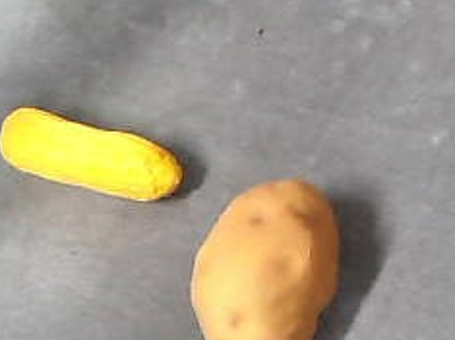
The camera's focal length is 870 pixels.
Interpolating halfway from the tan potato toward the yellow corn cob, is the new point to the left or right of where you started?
Left

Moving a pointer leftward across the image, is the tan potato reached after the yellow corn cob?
No

